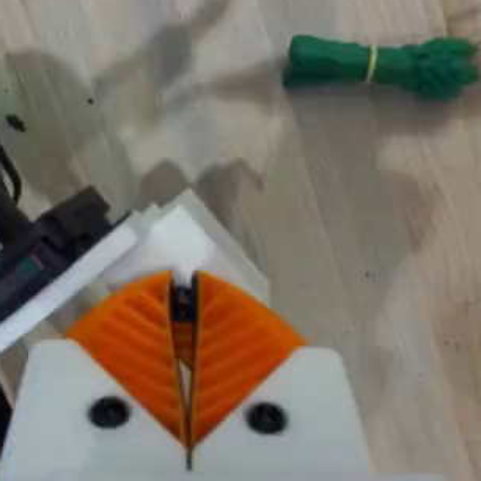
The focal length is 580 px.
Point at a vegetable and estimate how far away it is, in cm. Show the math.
Location: (379, 65)
Opposite edges: (285, 66), (478, 68)
Size in pixels = √((478 − 285)² + (68 − 66)²) = 193 px
Actual size ≈ 10.0 cm
Depth = focal length × actual size / size in pixels = 580 × 10.0 / 193 = 30.1 cm
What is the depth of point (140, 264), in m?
0.196
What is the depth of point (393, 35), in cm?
32.4
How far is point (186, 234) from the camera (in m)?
0.192
